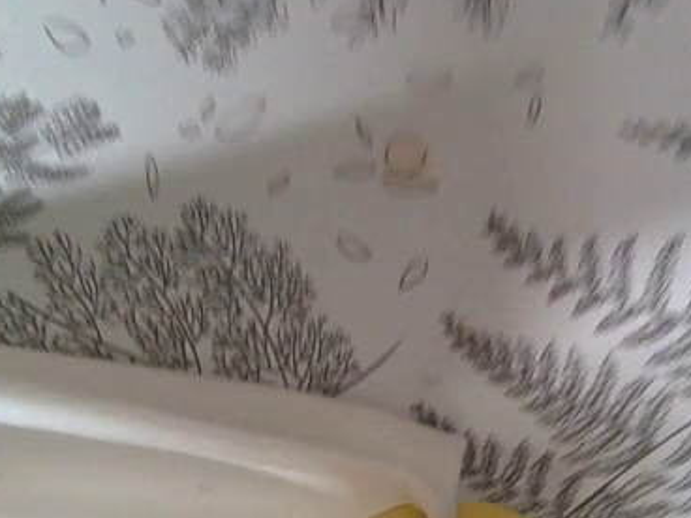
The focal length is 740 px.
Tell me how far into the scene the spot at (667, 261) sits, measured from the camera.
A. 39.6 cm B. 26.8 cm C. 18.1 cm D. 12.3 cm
D
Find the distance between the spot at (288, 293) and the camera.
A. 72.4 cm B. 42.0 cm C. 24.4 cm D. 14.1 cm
D
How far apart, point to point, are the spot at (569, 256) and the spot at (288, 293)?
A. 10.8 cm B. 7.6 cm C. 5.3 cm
C
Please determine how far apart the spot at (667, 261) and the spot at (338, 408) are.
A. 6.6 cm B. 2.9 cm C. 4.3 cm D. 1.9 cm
A
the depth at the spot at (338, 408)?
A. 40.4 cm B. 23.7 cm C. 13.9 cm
C
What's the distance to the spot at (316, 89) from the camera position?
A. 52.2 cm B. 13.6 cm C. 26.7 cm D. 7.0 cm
B
